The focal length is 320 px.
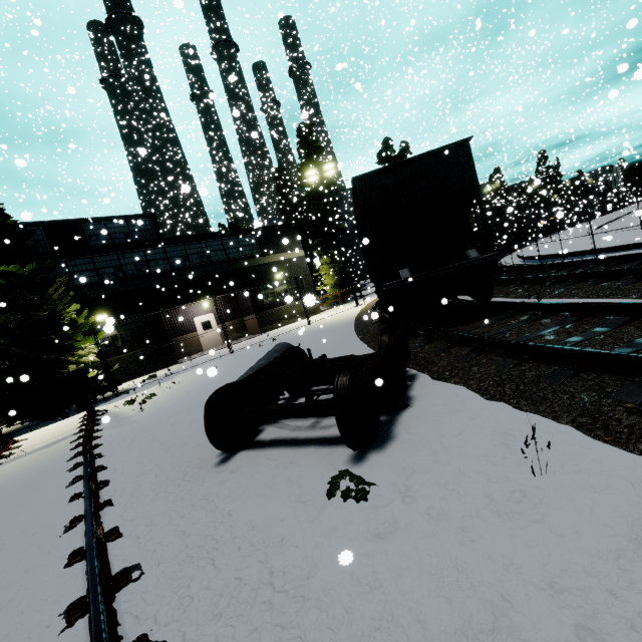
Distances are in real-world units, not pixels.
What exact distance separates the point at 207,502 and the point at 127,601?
123 centimetres

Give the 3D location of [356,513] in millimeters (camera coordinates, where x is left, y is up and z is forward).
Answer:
(-309, -1668, 2787)

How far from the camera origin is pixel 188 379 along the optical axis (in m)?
12.8

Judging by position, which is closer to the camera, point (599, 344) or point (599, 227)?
point (599, 344)

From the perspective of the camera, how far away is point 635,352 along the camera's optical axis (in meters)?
3.99

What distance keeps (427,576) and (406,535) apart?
353mm

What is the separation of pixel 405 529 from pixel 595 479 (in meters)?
1.46

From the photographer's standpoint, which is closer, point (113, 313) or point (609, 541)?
point (609, 541)

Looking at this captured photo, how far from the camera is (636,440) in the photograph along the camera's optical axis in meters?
2.65

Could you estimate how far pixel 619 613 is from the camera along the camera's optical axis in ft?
5.22

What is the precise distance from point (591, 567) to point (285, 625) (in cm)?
183

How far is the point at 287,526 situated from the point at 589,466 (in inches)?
100

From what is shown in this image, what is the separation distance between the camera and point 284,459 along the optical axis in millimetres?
4074

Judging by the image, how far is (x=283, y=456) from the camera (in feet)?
13.6

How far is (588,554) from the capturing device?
1.90m

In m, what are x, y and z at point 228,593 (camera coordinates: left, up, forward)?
(0.66, -1.93, 2.28)

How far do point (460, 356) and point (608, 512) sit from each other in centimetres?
367

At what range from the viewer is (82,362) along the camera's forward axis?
569 inches

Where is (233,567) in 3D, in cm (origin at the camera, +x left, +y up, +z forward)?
(69, -194, 253)

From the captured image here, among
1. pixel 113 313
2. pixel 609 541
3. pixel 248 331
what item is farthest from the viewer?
pixel 248 331

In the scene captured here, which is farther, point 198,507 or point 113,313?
point 113,313

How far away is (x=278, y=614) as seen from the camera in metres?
2.06

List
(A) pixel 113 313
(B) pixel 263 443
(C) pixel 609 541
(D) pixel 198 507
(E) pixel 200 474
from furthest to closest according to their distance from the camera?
(A) pixel 113 313
(B) pixel 263 443
(E) pixel 200 474
(D) pixel 198 507
(C) pixel 609 541
